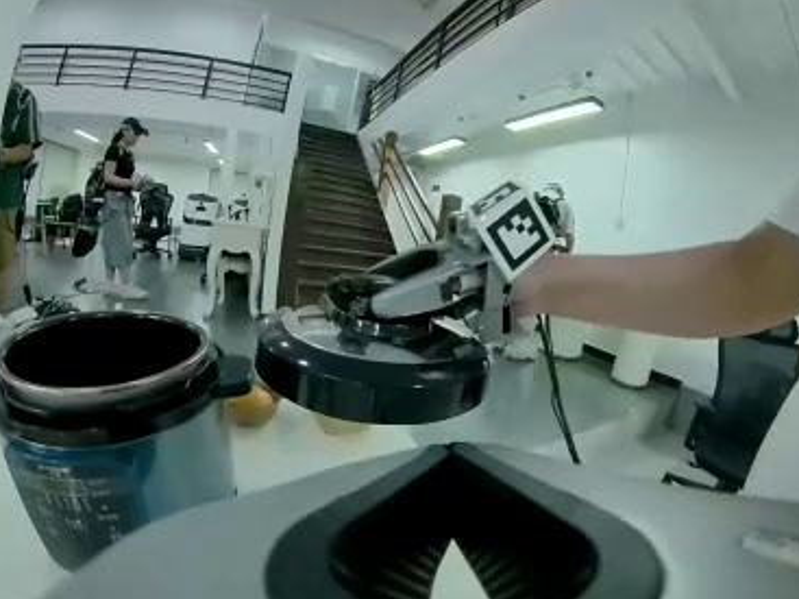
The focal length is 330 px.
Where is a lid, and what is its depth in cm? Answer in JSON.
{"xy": [345, 369], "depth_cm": 24.6}
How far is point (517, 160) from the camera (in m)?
3.969
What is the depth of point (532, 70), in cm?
266.0
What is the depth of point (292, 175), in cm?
234.3
